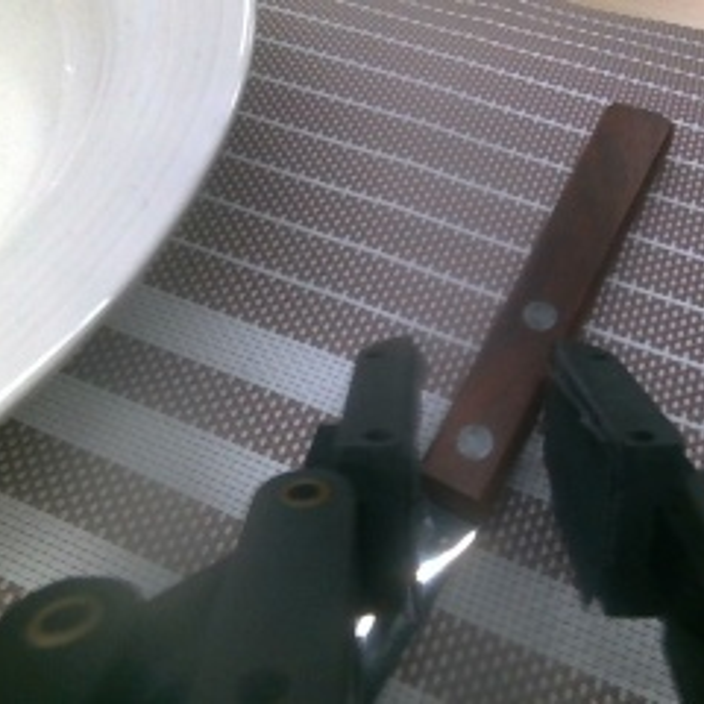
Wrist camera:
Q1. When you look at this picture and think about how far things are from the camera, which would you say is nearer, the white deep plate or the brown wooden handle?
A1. The brown wooden handle

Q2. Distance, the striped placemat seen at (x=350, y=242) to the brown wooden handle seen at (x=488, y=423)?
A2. 0.053 metres

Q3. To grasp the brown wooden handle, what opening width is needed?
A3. 0.013 metres

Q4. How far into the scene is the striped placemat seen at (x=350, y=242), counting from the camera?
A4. 0.132 metres

